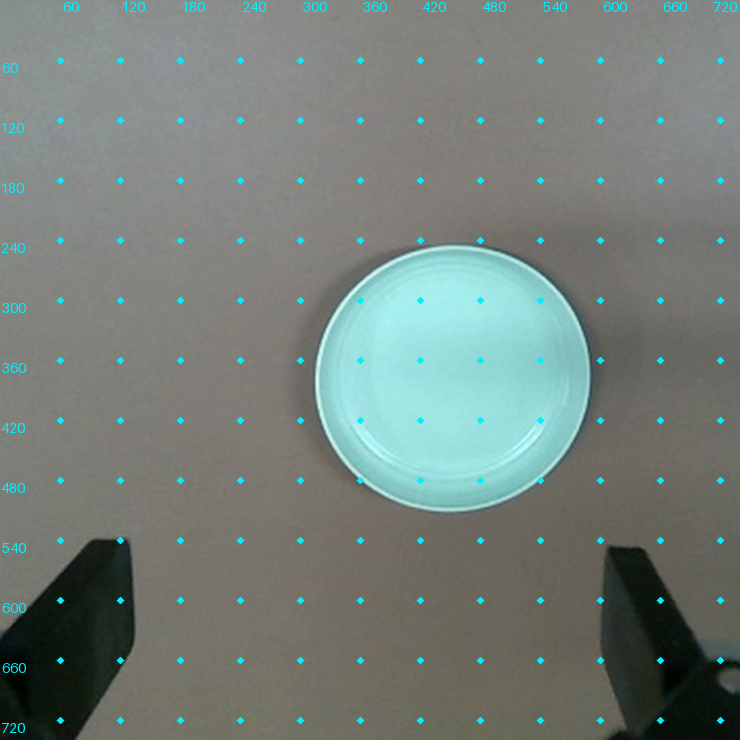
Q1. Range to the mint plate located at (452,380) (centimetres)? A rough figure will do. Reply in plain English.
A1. 60 cm, roughly.

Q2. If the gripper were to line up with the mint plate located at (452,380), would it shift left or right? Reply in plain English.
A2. Pretty sure it's right.

